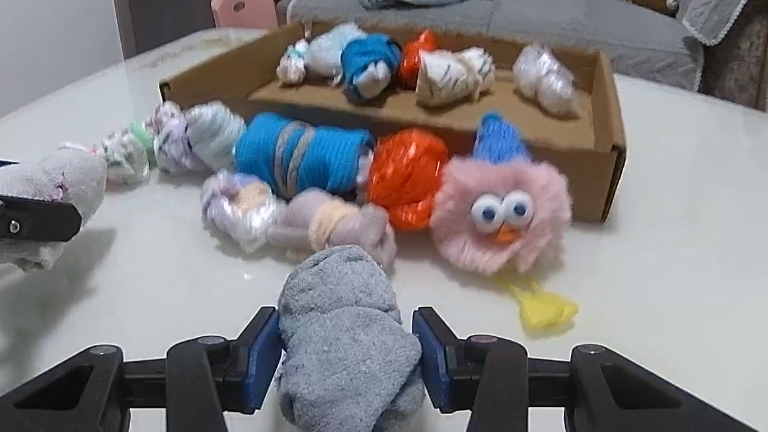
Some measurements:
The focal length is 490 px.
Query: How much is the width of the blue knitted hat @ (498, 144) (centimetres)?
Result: I'd put it at 2.6 cm.
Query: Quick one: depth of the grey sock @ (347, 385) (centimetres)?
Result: Depth: 11.2 cm.
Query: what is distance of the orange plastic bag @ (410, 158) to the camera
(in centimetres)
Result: Close to 23.9 cm.
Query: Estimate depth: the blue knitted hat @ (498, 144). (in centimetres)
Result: Looks like 23.3 cm.
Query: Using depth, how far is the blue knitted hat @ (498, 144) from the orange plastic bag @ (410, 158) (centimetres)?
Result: My estimate is 4.5 cm.
